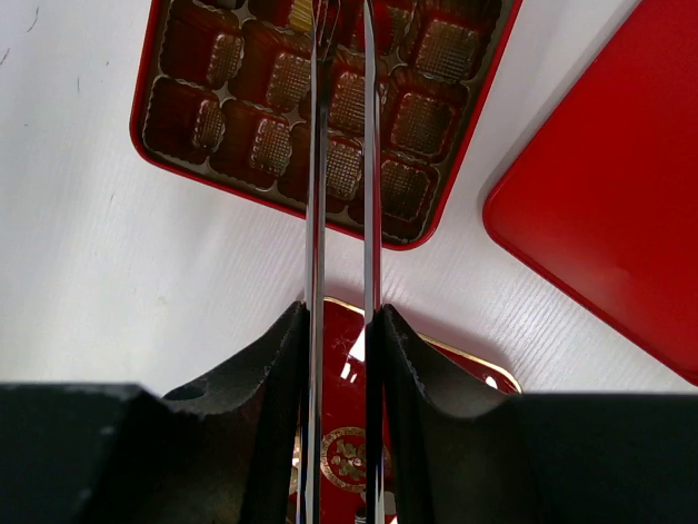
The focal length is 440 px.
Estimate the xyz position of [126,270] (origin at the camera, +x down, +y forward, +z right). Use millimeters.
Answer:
(7, 332, -170)

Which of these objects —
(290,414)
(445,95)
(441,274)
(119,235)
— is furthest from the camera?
(119,235)

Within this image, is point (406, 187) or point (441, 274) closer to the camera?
point (406, 187)

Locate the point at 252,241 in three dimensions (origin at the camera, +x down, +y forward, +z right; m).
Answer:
(-0.014, 0.307, -0.068)

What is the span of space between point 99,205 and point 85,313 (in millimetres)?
90

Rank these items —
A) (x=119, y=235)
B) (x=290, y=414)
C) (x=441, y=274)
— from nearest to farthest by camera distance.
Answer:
1. (x=290, y=414)
2. (x=441, y=274)
3. (x=119, y=235)

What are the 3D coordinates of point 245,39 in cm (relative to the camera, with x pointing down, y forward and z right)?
(-12.4, 24.0, -5.8)

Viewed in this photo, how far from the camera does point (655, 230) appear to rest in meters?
0.255

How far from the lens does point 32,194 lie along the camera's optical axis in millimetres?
334

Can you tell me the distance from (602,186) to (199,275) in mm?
274

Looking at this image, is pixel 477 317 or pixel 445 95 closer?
pixel 445 95

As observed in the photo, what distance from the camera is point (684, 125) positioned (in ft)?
0.792

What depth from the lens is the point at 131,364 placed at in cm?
34.7

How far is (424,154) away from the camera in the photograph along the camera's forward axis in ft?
0.863

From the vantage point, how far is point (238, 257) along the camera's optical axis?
1.023 feet

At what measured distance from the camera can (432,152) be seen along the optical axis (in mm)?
262

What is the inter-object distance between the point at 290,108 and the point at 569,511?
0.275 m

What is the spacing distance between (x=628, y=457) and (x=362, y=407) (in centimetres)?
29.6

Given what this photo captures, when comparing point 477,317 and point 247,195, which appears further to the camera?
point 477,317

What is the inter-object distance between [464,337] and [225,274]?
17.4cm

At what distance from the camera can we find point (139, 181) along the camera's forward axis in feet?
1.033

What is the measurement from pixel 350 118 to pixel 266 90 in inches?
2.21

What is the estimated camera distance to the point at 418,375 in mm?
86
